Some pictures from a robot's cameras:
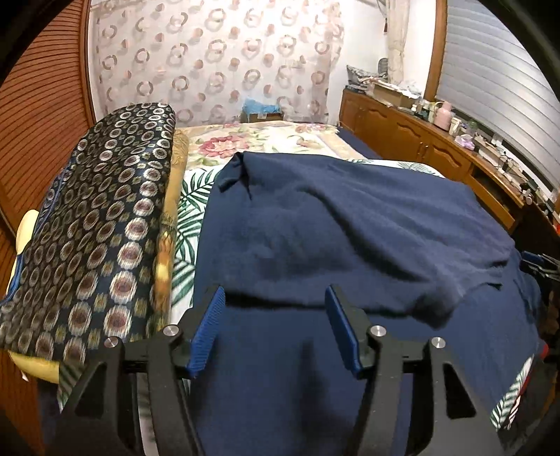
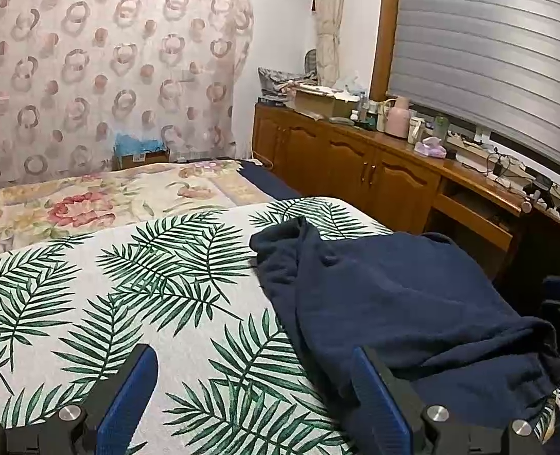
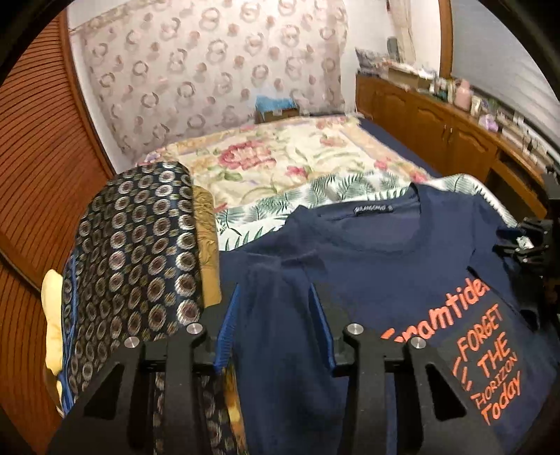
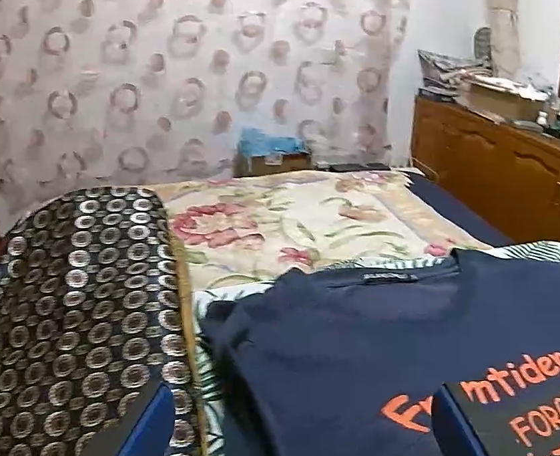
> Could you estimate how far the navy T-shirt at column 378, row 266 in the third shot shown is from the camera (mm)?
204 millimetres
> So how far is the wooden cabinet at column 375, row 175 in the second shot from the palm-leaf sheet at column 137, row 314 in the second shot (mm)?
1395 millimetres
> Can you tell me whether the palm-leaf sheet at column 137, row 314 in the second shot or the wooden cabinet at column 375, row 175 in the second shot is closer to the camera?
The palm-leaf sheet
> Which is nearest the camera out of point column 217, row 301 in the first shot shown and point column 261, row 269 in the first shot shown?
Point column 217, row 301 in the first shot shown
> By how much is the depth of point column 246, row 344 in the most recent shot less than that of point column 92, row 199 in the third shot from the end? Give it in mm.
685 millimetres
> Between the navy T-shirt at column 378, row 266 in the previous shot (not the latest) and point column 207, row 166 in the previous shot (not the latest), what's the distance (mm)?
832 millimetres
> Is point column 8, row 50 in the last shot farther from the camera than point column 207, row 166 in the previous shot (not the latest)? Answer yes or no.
Yes
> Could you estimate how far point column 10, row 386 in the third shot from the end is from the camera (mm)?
145 millimetres
